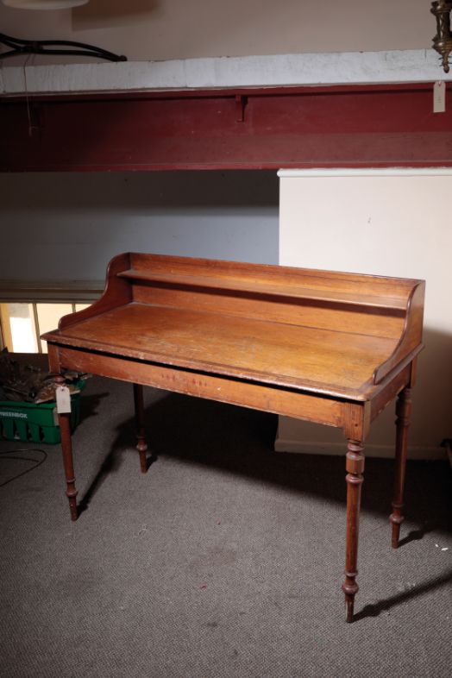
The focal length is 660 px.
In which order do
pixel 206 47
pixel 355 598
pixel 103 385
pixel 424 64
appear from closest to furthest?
pixel 355 598, pixel 424 64, pixel 206 47, pixel 103 385

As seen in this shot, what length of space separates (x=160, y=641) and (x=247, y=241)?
9.92 feet

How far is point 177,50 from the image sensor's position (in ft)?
12.1

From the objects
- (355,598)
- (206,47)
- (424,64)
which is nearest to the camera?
(355,598)

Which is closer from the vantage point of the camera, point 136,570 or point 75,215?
point 136,570

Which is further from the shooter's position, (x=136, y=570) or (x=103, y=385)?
(x=103, y=385)

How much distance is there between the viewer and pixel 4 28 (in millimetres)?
3756

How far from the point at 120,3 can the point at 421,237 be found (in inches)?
82.8

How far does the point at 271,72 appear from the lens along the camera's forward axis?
10.6 ft

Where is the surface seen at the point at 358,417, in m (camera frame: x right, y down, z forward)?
(0.42, 0.25, 2.09)

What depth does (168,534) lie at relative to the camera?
2.99 metres

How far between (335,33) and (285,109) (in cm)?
53

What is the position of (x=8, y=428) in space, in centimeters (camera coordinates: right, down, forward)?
(-126, 52, 384)

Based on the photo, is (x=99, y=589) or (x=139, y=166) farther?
(x=139, y=166)

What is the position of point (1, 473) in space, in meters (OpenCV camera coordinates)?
(-1.20, 0.72, 3.52)

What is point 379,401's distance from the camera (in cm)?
224

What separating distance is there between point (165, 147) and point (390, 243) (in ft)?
4.20

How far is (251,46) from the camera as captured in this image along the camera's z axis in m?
3.59

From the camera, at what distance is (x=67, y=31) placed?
3.72m

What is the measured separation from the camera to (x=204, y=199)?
15.7 ft

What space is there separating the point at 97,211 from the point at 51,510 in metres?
2.50

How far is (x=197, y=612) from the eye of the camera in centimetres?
251

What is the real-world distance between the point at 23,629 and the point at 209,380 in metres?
1.15
